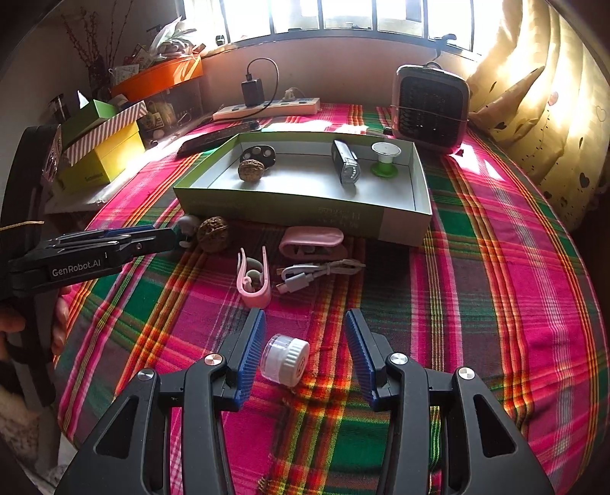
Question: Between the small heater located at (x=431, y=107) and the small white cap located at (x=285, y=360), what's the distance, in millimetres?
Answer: approx. 350mm

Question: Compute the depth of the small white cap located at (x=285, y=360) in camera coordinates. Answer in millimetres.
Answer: approx. 108mm

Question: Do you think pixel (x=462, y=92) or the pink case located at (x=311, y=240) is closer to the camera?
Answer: the pink case located at (x=311, y=240)

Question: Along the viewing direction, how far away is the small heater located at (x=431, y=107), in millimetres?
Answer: approx. 245mm

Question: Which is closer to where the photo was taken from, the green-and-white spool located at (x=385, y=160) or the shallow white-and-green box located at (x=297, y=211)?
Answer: the shallow white-and-green box

